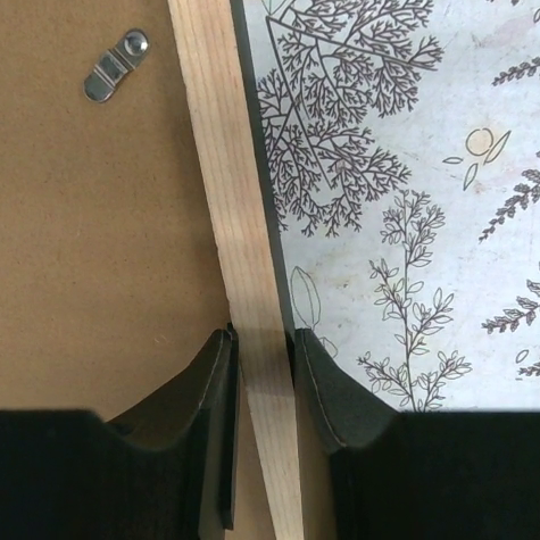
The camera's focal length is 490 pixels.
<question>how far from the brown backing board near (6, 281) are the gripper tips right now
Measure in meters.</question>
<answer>Right now, the brown backing board near (6, 281) is 0.085 m from the gripper tips.</answer>
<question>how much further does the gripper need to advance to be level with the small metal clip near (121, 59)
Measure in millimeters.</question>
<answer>In the pointing direction, the distance still to close between the jaws and the small metal clip near (121, 59) is 45 mm.</answer>
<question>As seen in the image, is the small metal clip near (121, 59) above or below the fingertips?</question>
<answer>In the image, the small metal clip near (121, 59) is above the fingertips.</answer>
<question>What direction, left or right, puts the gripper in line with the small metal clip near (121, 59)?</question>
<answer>Aligning the TCP with the small metal clip near (121, 59) requires a shift to the left.</answer>
